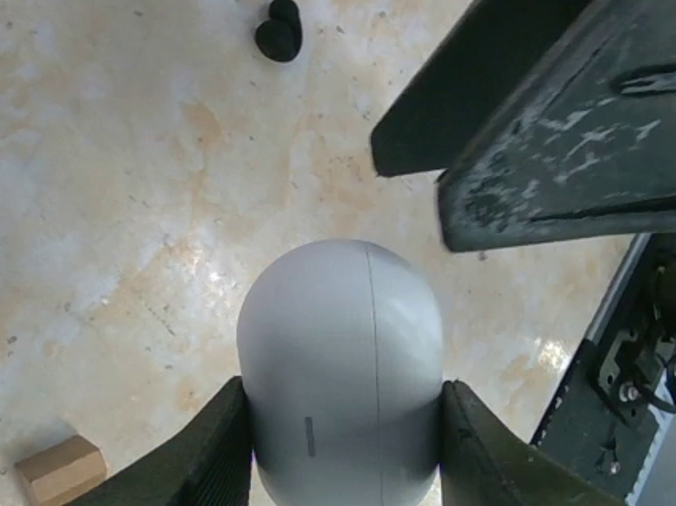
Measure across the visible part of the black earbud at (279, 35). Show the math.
Physical size ≈ 2.5 cm
Endpoints: (268, 56), (296, 6)
Apparent size = √((296 - 268)² + (56 - 6)²) = 57 px
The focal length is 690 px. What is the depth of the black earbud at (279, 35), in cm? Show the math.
Depth = focal length × physical size / apparent size = 690 × 2.5 / 57 = 30.3 cm
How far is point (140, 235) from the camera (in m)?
0.269
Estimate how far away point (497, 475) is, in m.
0.094
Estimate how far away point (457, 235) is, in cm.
11.9
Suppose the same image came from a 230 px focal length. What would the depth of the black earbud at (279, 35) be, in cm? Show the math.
Depth = focal length × physical size / apparent size = 230 × 2.5 / 57 = 10.1 cm
